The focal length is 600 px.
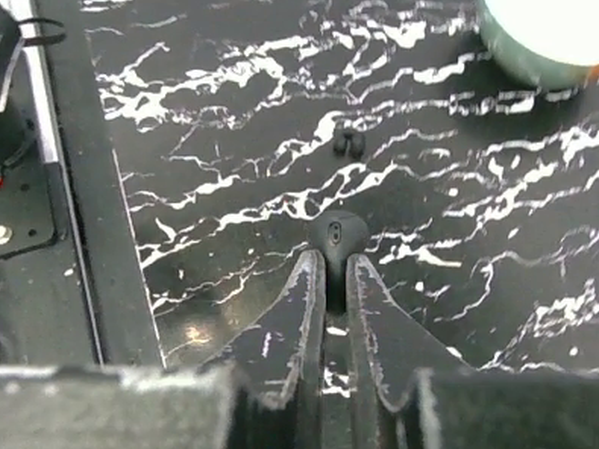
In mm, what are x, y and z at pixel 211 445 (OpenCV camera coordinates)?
(-5, 12, 34)

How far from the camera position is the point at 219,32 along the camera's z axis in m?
0.552

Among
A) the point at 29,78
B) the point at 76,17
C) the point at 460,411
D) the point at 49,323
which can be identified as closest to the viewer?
the point at 460,411

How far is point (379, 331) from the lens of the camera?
0.093 metres

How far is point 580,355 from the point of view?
0.442 m

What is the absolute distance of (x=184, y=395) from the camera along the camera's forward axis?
35 mm

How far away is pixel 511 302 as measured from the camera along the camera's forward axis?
0.457 metres

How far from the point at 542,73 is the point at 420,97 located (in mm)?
108

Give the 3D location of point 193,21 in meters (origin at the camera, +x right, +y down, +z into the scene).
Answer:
(-0.100, -0.191, 0.556)

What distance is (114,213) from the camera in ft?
1.562

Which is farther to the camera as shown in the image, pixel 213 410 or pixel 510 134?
pixel 510 134

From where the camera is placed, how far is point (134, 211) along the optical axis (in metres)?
0.474

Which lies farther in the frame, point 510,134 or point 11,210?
point 510,134

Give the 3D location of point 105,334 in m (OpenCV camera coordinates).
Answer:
(-0.137, 0.078, 0.439)

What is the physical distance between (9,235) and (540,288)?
0.406 meters

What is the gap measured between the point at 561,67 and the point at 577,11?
72mm

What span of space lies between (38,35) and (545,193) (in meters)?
0.471

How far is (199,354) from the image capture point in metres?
0.433

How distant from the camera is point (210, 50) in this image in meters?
0.542

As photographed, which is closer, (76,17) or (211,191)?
(211,191)

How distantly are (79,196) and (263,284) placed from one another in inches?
6.41

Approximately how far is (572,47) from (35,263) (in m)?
0.469

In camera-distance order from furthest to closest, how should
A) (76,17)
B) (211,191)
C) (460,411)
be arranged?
(76,17), (211,191), (460,411)
